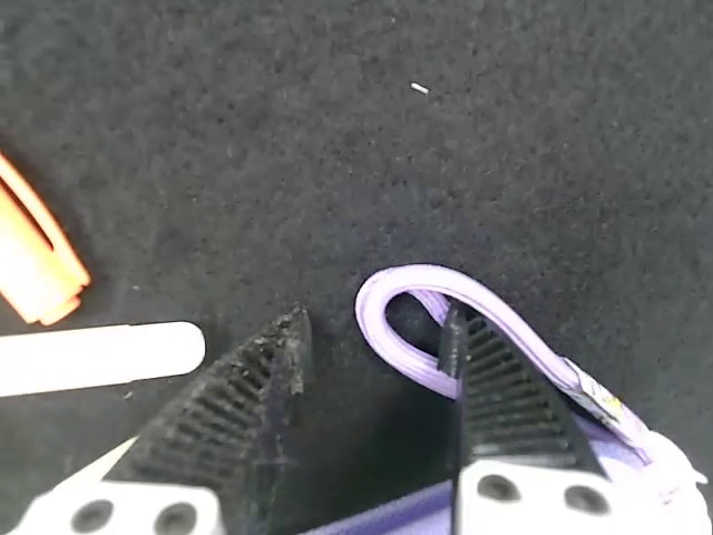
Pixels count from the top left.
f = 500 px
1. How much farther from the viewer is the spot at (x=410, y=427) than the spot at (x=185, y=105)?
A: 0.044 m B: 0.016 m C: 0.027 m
C
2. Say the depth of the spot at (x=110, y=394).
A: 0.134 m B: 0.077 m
A
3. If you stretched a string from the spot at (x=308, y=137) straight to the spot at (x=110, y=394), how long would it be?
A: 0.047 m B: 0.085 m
B
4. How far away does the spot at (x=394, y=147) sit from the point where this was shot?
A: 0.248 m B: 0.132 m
B
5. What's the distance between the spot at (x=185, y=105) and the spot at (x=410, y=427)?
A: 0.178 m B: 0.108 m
B
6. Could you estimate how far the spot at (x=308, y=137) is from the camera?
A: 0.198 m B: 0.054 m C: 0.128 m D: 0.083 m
C
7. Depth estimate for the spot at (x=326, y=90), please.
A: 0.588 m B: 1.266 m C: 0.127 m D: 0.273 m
C
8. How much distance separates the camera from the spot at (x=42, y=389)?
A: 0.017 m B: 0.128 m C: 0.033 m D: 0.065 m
B
